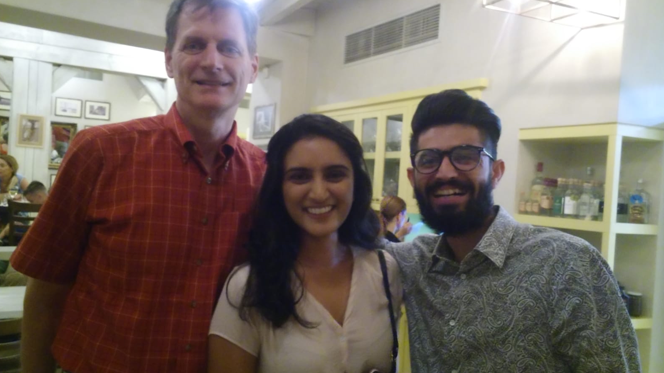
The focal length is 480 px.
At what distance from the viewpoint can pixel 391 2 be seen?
3.45 metres

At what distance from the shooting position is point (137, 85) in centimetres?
917

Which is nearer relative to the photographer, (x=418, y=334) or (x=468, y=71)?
(x=418, y=334)

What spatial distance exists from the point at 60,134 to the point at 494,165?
8659 millimetres

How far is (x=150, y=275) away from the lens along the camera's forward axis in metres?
1.22

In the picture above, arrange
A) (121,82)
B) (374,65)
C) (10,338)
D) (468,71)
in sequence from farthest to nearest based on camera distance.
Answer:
(121,82) > (374,65) > (468,71) > (10,338)

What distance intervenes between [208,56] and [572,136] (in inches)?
69.9

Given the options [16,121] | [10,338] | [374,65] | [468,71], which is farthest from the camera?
[16,121]

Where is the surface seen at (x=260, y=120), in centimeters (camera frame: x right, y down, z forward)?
(-68, -64, 463)

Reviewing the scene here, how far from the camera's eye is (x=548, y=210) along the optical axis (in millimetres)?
2430

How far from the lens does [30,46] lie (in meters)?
7.03

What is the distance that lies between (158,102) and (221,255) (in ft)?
23.6

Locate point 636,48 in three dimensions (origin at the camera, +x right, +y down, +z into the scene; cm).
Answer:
(137, -62, 216)

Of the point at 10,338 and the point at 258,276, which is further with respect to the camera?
the point at 10,338

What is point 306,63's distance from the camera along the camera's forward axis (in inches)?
175

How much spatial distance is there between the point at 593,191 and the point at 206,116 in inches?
73.4

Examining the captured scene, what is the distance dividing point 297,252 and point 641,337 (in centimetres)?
186

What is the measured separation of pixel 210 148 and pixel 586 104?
1.79 m

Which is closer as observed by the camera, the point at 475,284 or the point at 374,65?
the point at 475,284

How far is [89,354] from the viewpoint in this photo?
121cm

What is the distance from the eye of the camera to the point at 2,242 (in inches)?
167

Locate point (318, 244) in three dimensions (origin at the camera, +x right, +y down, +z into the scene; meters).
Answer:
(-0.04, 0.17, 1.41)

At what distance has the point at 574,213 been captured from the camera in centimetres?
228
